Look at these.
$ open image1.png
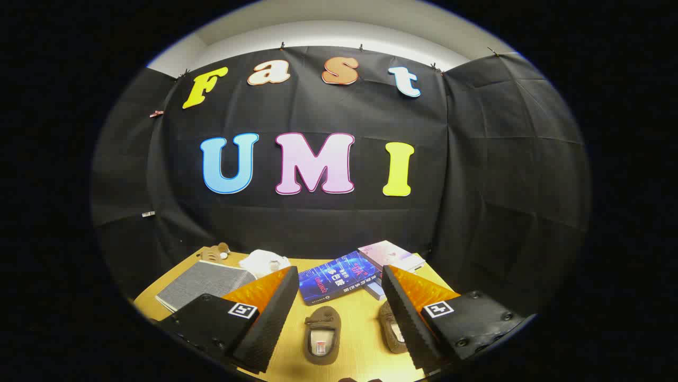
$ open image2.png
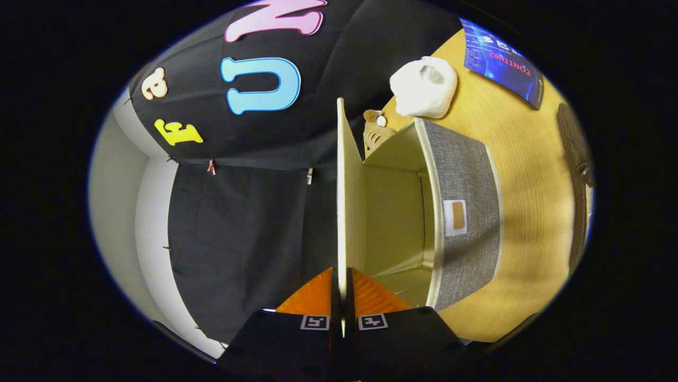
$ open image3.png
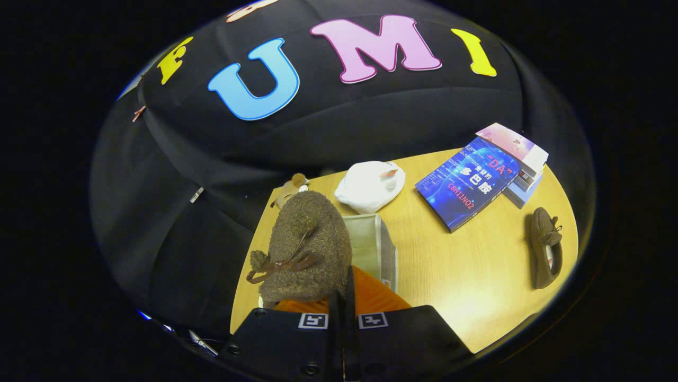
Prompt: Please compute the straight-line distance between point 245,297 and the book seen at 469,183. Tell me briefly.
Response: Close to 0.767 meters.

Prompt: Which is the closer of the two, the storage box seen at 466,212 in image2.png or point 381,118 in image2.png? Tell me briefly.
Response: It's the storage box seen at 466,212 in image2.png.

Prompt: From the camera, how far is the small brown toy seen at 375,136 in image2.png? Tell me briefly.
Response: The camera is 0.583 meters from the small brown toy seen at 375,136 in image2.png.

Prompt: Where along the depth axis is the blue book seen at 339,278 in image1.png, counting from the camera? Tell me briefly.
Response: 0.518 meters, roughly.

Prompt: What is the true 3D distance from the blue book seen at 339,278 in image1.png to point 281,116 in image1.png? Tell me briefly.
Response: approx 0.820 meters

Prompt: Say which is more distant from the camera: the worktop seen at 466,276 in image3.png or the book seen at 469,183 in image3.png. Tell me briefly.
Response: The book, it's more distant.

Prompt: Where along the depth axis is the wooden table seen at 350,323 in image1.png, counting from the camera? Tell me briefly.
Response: About 0.372 meters.

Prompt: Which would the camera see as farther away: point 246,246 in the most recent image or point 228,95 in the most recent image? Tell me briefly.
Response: Farther: point 246,246 in the most recent image

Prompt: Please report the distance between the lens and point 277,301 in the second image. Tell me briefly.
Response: Maybe 0.784 meters.

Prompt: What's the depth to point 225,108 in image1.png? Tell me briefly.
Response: Its depth is about 0.641 meters.

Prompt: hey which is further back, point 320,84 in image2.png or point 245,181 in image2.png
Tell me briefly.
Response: Point 245,181 in image2.png is farther.

